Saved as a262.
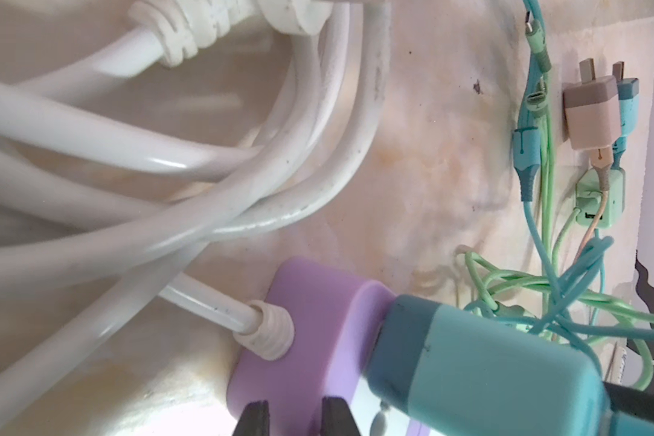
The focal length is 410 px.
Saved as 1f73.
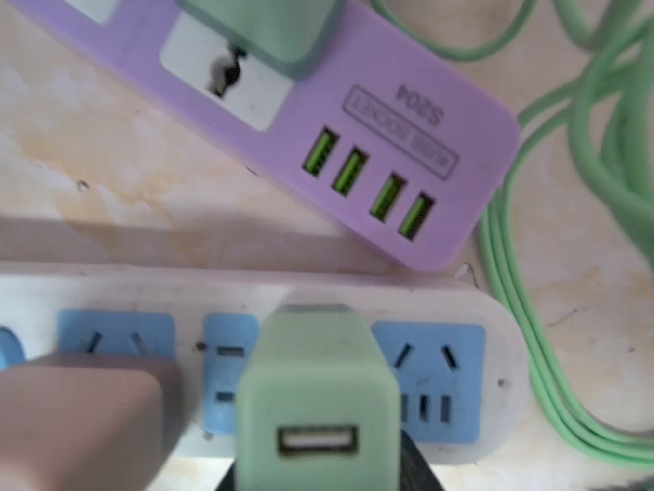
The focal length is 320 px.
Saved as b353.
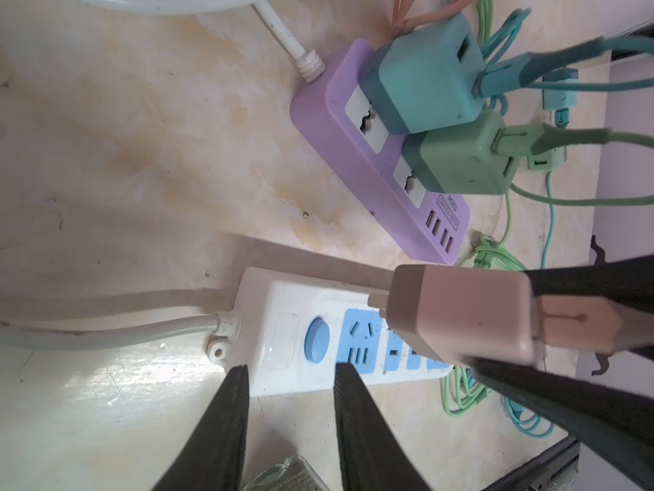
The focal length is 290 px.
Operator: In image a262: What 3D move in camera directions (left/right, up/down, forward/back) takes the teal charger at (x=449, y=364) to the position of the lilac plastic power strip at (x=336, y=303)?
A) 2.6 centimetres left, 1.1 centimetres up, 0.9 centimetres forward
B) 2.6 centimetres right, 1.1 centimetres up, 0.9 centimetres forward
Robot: A
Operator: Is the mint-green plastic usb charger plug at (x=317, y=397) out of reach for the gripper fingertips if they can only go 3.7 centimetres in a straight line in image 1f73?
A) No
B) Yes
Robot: B
